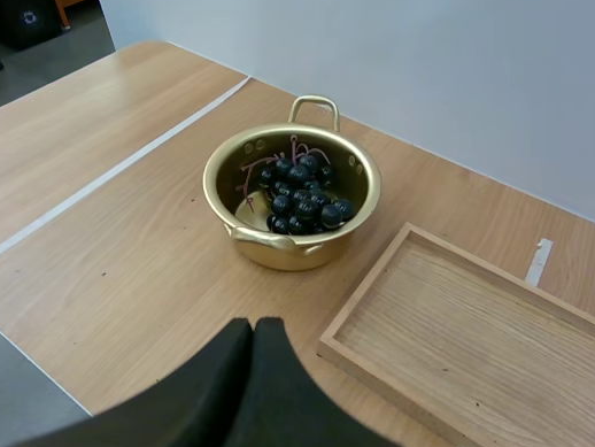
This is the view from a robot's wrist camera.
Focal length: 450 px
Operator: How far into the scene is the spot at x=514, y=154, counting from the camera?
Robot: 49.4 cm
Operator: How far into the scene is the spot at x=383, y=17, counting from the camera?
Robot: 48.5 cm
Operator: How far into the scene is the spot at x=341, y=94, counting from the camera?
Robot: 58.9 cm
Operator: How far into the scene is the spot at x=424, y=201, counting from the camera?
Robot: 50.0 cm
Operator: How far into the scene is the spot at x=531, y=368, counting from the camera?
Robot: 36.2 cm
